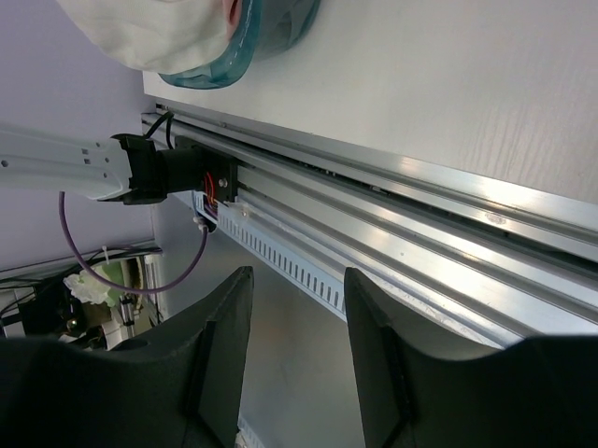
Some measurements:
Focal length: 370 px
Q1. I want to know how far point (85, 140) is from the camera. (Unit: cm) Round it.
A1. 38cm

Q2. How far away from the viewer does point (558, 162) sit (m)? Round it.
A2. 0.20m

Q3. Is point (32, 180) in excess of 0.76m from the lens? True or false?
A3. false

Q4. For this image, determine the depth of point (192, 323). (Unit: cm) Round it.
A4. 9cm

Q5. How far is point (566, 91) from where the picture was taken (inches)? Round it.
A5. 7in

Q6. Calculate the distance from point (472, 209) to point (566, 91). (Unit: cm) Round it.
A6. 9cm

